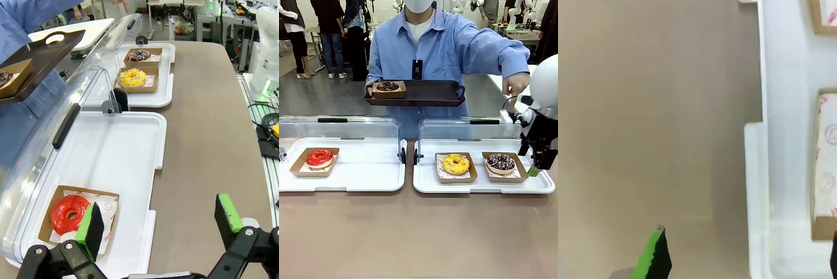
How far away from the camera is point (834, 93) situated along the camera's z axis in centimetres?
23.5

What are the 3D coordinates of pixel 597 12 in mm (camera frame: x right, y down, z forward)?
(-99, -122, 263)

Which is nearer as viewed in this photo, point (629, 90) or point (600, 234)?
point (629, 90)

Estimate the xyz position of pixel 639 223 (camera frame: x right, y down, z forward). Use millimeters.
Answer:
(-62, 85, 298)

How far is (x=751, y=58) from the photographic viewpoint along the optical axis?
249 millimetres

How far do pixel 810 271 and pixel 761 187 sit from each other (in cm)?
11.4

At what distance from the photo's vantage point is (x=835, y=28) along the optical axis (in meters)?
0.221

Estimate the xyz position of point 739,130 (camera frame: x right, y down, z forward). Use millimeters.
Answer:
(37, -8, 263)

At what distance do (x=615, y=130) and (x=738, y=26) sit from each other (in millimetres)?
148

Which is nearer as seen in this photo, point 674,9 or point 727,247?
point 674,9

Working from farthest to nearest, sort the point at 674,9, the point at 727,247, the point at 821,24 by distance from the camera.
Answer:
the point at 727,247 → the point at 674,9 → the point at 821,24

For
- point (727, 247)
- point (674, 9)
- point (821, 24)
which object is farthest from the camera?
point (727, 247)

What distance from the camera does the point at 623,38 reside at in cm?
26.4

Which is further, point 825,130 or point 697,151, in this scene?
point 697,151

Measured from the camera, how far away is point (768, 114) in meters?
0.251

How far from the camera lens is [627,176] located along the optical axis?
0.950 feet

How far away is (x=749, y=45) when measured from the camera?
24.7 cm

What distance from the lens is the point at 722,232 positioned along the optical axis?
284mm

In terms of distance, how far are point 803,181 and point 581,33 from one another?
0.256 m

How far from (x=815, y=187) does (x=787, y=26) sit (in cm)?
14.6

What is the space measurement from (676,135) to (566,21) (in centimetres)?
16.4

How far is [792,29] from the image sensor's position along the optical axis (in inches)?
9.21

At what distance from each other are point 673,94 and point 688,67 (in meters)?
0.028
